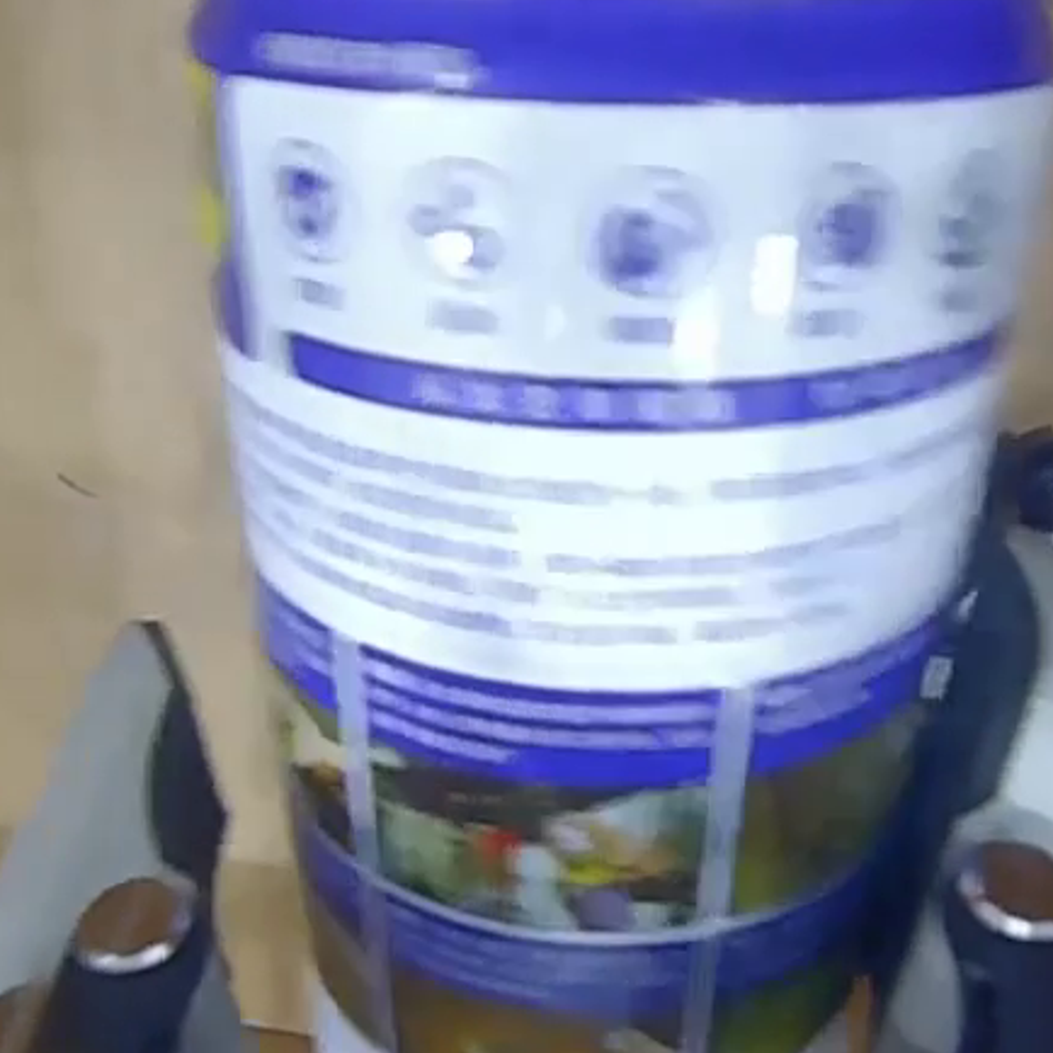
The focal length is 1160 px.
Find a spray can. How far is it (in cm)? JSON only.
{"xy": [634, 69], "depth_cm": 5.9}
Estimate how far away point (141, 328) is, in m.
0.142
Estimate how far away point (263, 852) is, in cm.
18.7
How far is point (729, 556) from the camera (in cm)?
7.3
